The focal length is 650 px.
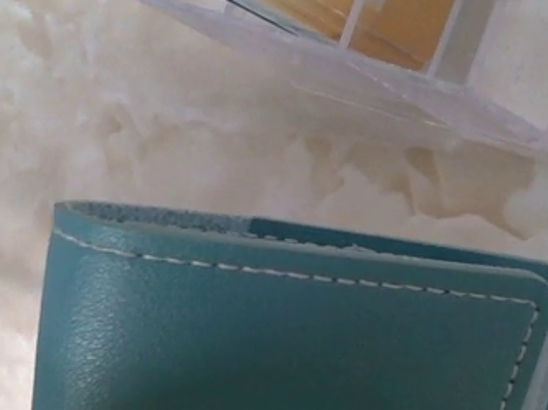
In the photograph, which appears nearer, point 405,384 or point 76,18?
point 405,384

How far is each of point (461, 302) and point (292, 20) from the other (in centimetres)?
9.9

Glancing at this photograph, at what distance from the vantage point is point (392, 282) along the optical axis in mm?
86

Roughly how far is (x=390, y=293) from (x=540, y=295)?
0.02 metres

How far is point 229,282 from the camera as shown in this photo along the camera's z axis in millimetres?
82

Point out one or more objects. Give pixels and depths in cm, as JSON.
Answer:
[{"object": "wallet", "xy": [298, 384], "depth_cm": 8.6}]

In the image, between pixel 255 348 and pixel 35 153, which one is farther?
pixel 35 153

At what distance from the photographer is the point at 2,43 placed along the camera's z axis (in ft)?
1.03

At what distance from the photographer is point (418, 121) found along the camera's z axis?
0.21 meters

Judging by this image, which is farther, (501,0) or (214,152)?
(214,152)

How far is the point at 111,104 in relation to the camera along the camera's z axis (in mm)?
274

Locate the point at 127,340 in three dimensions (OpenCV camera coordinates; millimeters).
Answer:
(-19, 17, 82)

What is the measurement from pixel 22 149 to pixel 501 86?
0.21 m

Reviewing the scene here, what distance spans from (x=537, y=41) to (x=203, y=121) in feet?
0.39

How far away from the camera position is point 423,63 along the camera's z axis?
18.2cm

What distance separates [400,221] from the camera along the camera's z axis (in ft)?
0.67

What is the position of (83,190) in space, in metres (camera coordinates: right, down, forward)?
(-0.080, -0.006, 0.277)

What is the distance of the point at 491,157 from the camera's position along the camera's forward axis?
0.634ft
